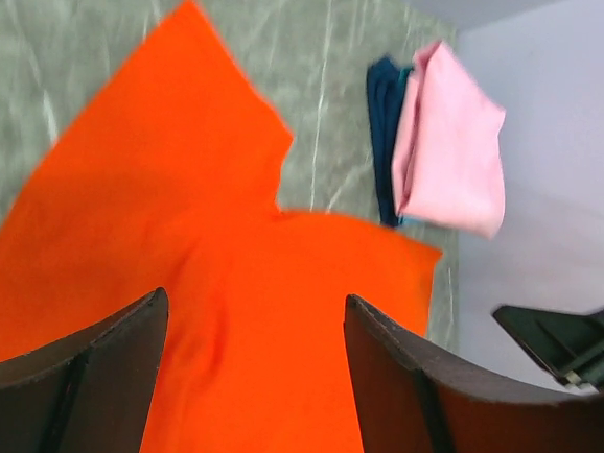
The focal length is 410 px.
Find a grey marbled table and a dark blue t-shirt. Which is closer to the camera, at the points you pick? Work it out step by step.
Grey marbled table: at (1, 73), depth ≈ 23.5 cm
Dark blue t-shirt: at (386, 125), depth ≈ 49.6 cm
Comparison: 23.5 < 49.6
Closer: grey marbled table
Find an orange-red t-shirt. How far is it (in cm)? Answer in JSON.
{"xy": [179, 209], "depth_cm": 31.6}
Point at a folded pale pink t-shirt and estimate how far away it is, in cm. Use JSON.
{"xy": [450, 146], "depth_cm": 49.0}
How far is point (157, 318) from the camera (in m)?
0.135
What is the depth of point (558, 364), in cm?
38.7
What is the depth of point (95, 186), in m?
0.273
